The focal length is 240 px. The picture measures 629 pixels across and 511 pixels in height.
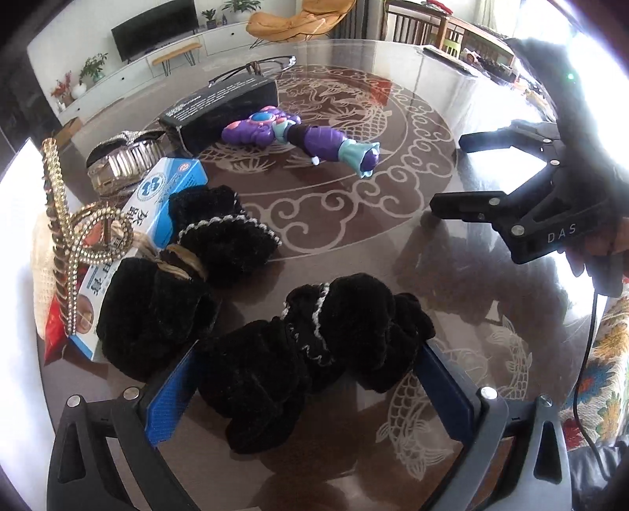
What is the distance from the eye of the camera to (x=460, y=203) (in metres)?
0.12

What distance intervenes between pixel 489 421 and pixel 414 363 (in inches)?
2.21

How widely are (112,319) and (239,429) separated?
0.245 ft

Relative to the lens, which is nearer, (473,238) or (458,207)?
(458,207)

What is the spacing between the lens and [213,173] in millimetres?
175

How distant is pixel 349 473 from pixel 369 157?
0.19m

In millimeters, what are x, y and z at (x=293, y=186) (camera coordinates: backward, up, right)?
(-165, 62, -11)

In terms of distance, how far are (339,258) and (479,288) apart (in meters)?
0.10

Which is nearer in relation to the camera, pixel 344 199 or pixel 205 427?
pixel 205 427

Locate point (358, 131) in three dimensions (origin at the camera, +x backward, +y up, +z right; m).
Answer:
(-0.195, 0.132, 0.046)

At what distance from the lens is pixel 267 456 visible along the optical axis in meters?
0.10

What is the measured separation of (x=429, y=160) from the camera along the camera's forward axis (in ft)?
0.59

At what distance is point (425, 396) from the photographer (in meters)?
0.11

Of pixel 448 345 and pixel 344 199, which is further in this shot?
pixel 344 199

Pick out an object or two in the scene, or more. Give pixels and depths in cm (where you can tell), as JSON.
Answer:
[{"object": "red packet", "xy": [53, 334]}, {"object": "gold rhinestone clip", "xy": [67, 220]}, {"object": "black velvet scrunchie", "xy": [315, 338], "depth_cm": 9.6}, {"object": "blue-and-white box", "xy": [157, 193], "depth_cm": 13.1}, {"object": "cream knit pouch", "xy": [39, 252]}]

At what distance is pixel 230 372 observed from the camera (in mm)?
90

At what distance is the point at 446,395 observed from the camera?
72 millimetres

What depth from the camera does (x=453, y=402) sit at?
0.217 ft
